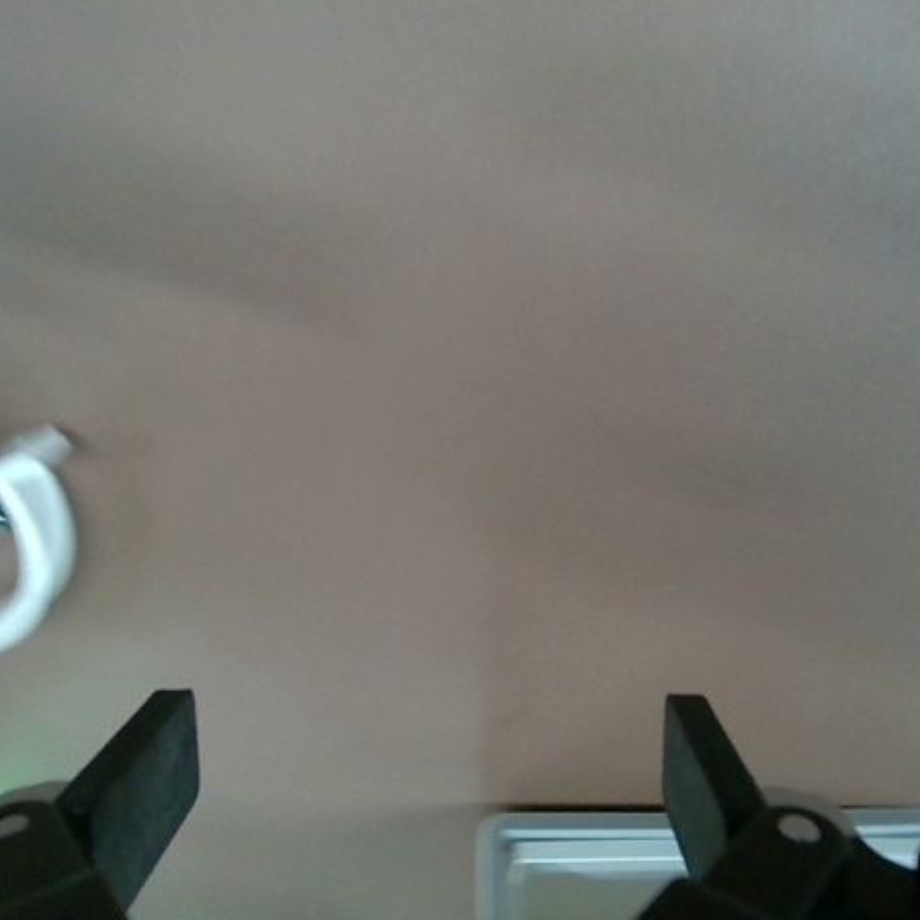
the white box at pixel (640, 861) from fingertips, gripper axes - 10.3 cm to the right, 20.9 cm down, 27.6 cm forward
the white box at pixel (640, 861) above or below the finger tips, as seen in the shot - below
